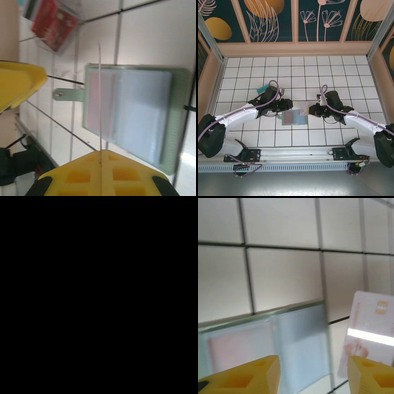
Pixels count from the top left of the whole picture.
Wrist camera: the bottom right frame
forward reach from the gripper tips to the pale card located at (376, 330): 0.058 meters
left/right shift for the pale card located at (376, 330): right by 0.058 meters
